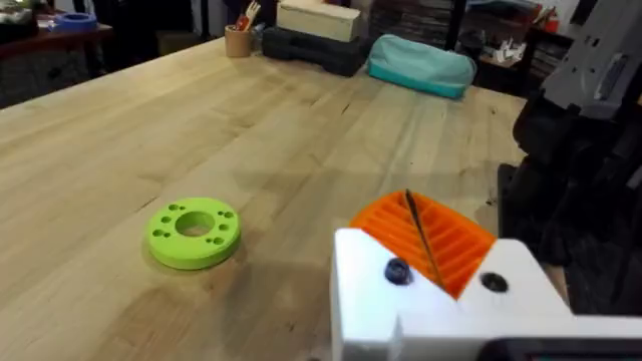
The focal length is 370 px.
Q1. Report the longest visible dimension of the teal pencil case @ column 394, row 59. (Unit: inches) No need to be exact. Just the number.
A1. 9

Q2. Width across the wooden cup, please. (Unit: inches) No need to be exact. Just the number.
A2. 2

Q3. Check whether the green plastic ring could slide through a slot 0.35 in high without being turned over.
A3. no

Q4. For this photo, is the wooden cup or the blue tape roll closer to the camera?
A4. wooden cup

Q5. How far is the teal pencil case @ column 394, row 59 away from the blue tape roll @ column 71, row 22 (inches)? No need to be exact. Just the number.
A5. 43

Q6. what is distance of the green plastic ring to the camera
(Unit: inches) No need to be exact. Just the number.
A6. 15

